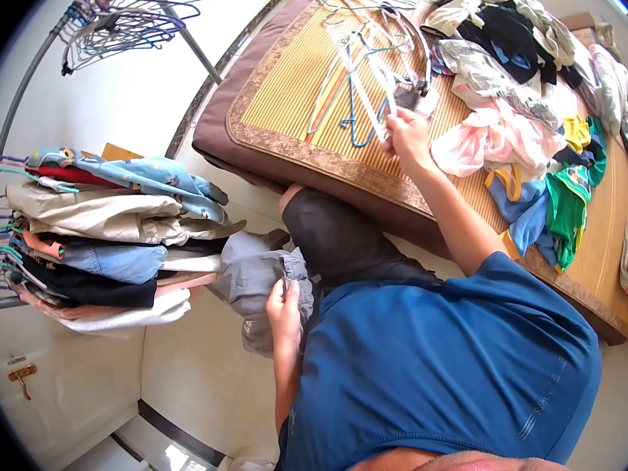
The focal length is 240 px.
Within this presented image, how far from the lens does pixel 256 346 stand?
0.520m

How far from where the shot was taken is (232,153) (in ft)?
1.726

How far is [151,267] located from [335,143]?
452 mm

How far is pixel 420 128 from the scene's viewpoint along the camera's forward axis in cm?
36.7

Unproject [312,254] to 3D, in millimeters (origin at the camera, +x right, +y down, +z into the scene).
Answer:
(-2, 42, 551)

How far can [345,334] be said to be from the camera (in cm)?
31.9

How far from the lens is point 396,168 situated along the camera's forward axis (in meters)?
0.466

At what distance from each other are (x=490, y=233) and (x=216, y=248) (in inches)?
28.69

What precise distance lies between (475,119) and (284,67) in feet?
1.539

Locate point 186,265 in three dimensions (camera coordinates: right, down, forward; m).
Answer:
(-0.345, 0.078, 0.589)

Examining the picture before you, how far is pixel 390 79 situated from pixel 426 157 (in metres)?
0.216

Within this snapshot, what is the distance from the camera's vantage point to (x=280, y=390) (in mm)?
394

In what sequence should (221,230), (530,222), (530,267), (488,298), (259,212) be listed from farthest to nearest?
(259,212), (221,230), (530,267), (530,222), (488,298)

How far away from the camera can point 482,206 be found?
1.441ft

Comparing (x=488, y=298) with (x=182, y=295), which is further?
(x=182, y=295)

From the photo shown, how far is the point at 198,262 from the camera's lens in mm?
634

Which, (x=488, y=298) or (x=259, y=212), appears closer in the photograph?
(x=488, y=298)

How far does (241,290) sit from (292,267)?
153mm

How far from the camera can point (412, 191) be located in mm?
455

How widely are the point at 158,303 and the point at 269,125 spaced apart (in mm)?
471

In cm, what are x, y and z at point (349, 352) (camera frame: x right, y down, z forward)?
(4.2, 14.7, 27.9)

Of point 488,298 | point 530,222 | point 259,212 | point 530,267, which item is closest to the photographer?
point 488,298
